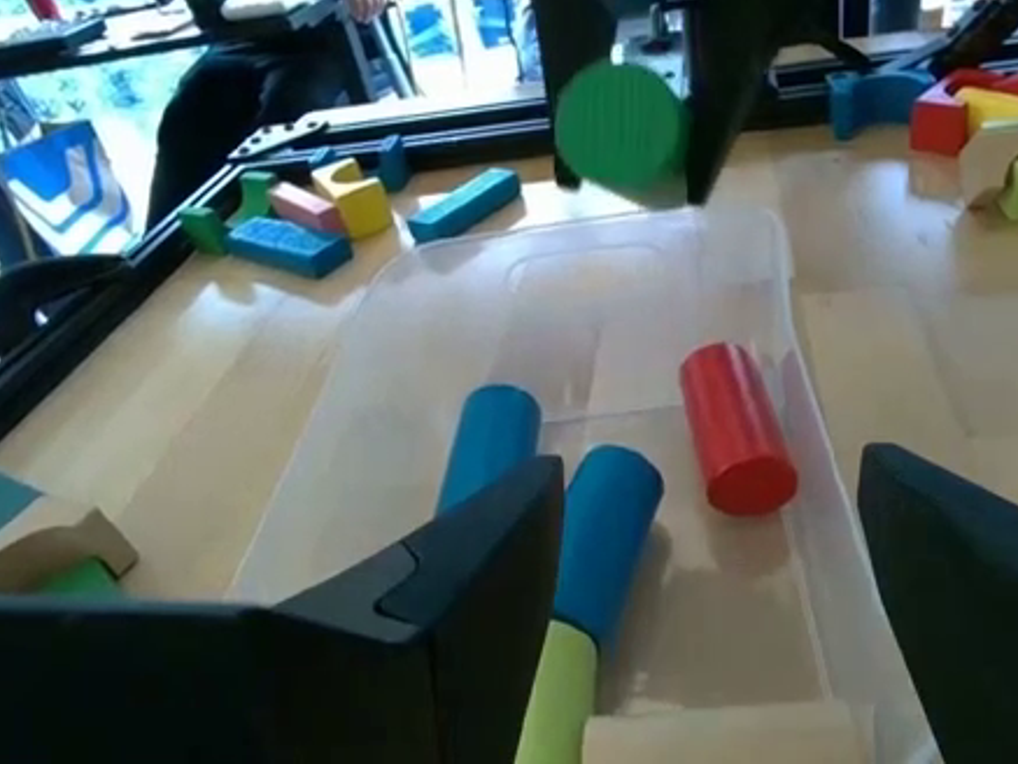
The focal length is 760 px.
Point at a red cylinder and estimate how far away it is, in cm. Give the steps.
Position in the image: (746, 469)
Opposite edges: (694, 440), (776, 420)
Apparent size = √((776 - 694)² + (440 - 420)²) = 84 px
Real size ≈ 2.7 cm
Depth = focal length · real size / apparent size = 760 · 2.7 / 84 = 24.4 cm
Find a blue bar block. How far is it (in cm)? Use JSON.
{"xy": [613, 497], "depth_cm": 22.9}
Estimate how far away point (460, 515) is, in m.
0.079
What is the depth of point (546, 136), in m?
0.531
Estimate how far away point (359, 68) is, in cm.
195.3
